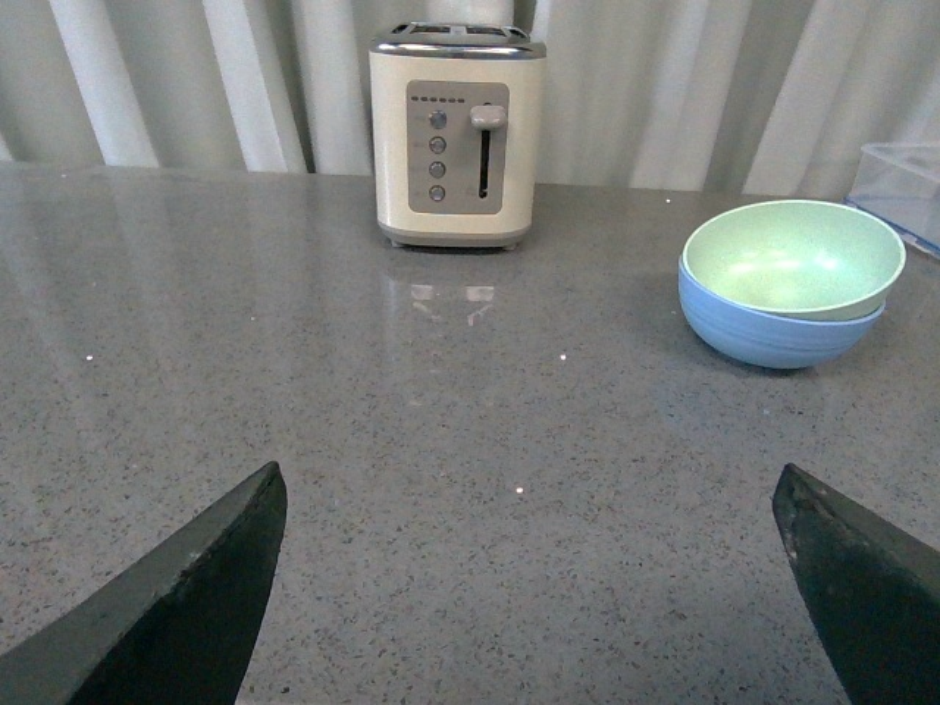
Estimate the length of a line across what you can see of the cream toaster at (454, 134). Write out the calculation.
Actual size: about 14.4 cm
Edges: (373, 132), (538, 138)
Apparent size = sqrt((538 - 373)^2 + (138 - 132)^2) = 165 px
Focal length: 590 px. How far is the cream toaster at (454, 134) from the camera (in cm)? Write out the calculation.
Distance = focal length * actual size / apparent size = 590 * 14.4 / 165 = 51.5 cm
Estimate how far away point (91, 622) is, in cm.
6.4
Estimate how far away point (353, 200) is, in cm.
70.9
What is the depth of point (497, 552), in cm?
26.9
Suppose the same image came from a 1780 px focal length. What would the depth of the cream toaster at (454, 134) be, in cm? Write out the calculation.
Distance = focal length * actual size / apparent size = 1780 * 14.4 / 165 = 155.3 cm
